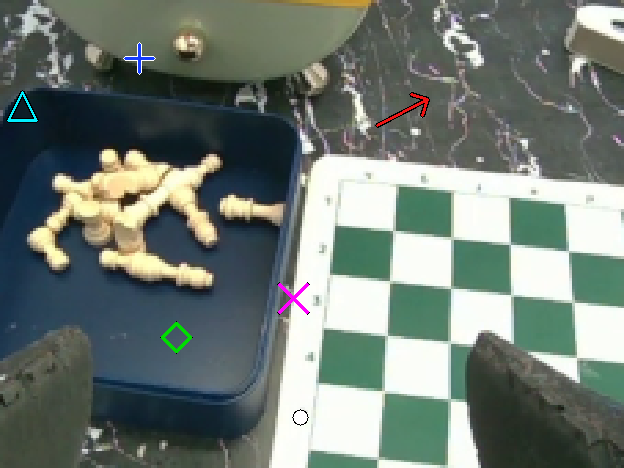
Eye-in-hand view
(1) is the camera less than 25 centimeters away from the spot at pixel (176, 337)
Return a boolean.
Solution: False
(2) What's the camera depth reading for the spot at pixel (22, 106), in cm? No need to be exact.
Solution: 45 centimeters
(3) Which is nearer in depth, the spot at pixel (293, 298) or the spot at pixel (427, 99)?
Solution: The spot at pixel (293, 298)
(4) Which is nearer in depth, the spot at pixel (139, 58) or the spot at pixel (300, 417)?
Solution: The spot at pixel (300, 417)
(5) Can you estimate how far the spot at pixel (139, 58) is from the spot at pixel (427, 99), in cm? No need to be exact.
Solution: 20 centimeters
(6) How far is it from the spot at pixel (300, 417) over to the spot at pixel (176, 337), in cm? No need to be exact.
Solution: 9 centimeters
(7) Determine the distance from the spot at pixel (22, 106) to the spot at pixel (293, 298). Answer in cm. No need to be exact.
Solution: 20 centimeters
